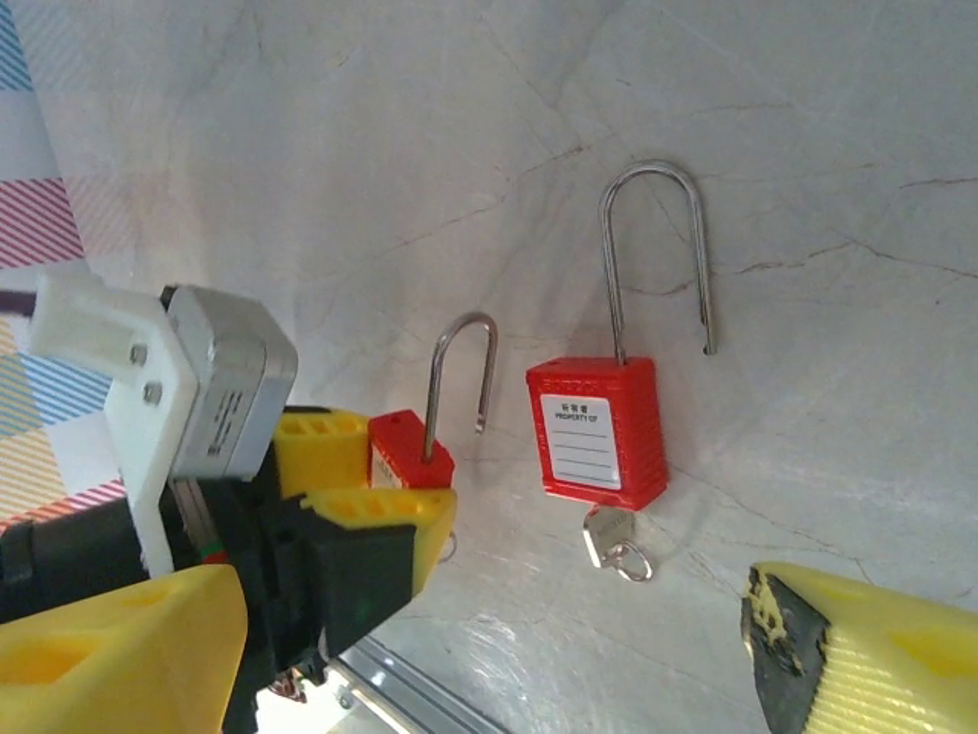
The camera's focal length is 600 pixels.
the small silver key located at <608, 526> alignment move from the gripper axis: Right 4 cm, down 7 cm.
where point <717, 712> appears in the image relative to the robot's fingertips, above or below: Below.
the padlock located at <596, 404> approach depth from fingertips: 9 cm.
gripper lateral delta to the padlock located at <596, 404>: Right 3 cm.
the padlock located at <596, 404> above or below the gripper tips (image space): Above.
